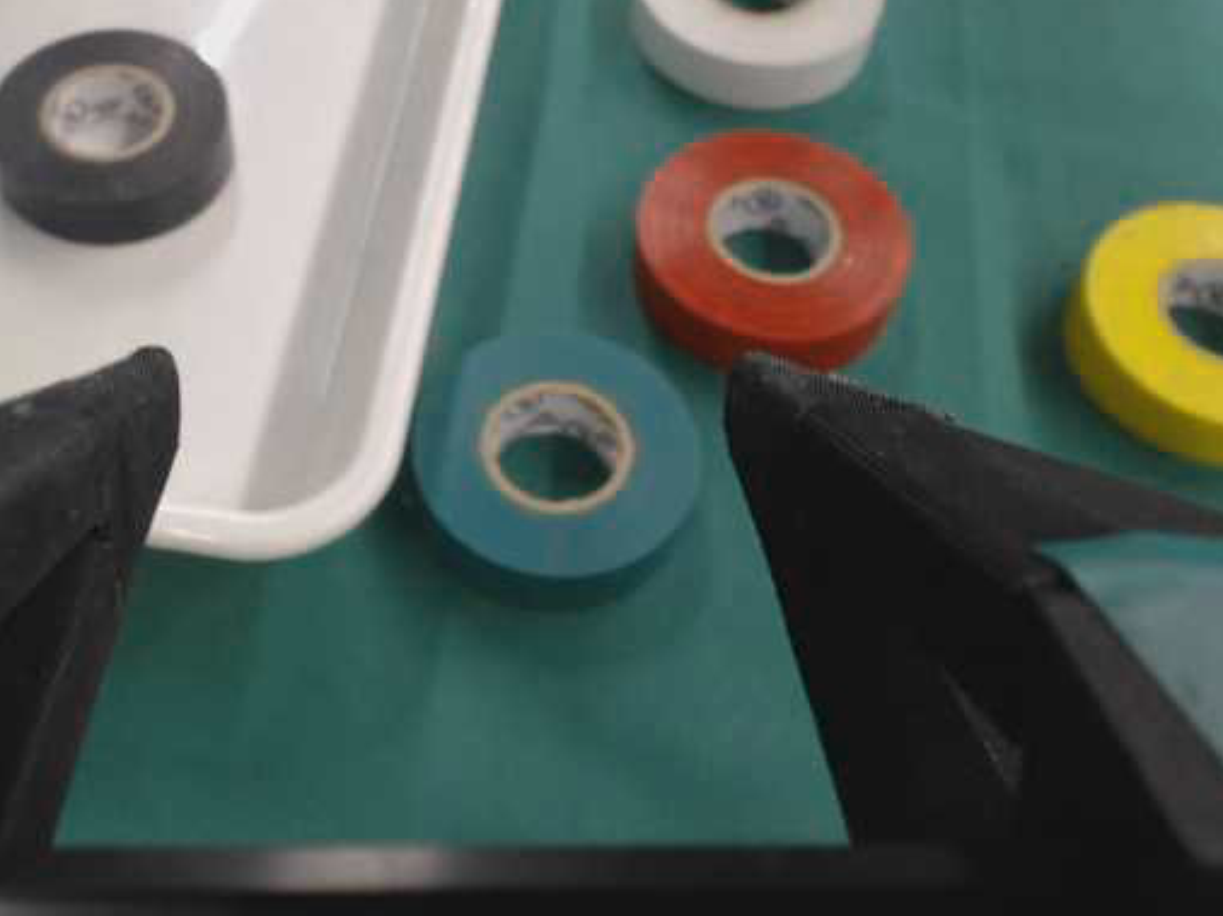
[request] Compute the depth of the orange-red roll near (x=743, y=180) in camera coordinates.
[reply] 42 cm
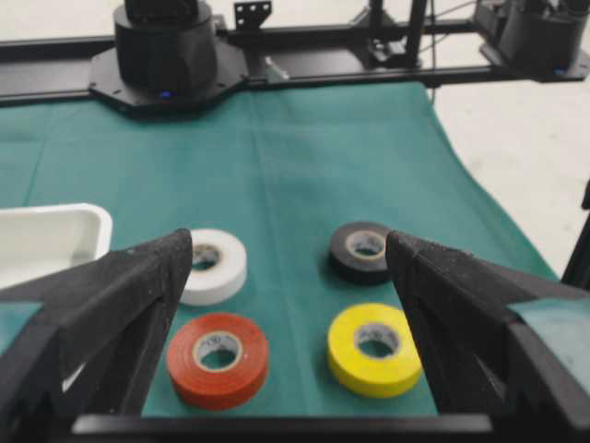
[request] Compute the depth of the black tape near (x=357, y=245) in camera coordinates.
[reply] 54 cm
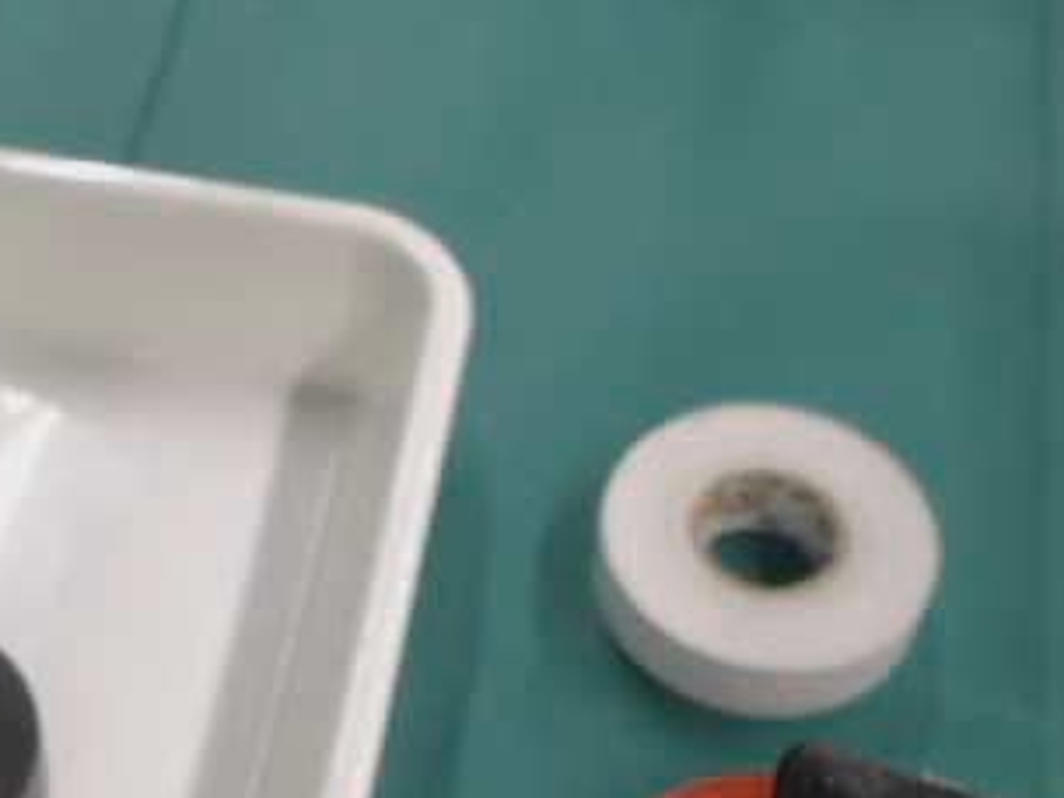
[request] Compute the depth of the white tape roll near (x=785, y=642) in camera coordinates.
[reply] 48 cm
